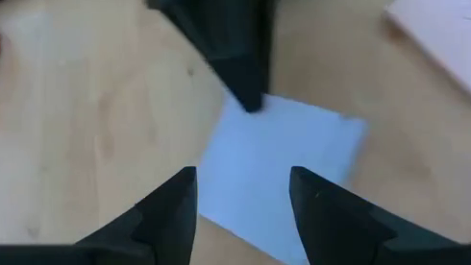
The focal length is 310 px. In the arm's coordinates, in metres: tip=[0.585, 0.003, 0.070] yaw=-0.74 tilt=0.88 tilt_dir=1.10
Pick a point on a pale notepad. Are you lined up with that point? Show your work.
Pale notepad: pixel (458, 13)
Spot straight below the gripper: (273, 216)
Error right in the picture ≈ 0.111 m
Error up in the picture ≈ 0.095 m
Picture right, in the arm's axes = (cos(yaw), sin(yaw)) = (cos(-0.74), sin(-0.74)) = (0.738, -0.674)
Picture up, in the arm's axes = (-sin(yaw), cos(yaw)) = (0.674, 0.738)
Move = error right × picture right + error up × picture up = 0.111 × (0.738, -0.674) + 0.095 × (0.674, 0.738) = (0.146, -0.005) m
New position = tip + move = (0.585, 0.003) + (0.146, -0.005) = (0.731, -0.002) m
Length of the move = √(0.146² + (-0.005)²) = 0.146 m
Lined up (within 0.02 m)? 0.146 ≥ 0.02, so no
